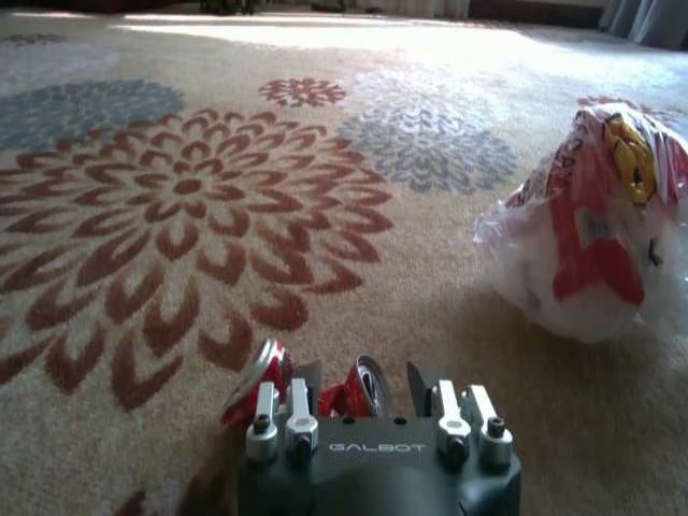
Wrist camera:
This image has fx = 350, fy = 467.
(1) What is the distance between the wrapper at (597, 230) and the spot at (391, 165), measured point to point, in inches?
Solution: Approx. 12.7 in
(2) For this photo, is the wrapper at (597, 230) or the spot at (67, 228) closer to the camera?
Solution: The wrapper at (597, 230)
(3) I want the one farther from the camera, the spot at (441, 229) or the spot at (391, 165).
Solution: The spot at (391, 165)
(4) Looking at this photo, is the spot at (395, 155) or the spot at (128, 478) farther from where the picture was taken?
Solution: The spot at (395, 155)
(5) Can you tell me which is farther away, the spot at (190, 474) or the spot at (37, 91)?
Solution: The spot at (37, 91)
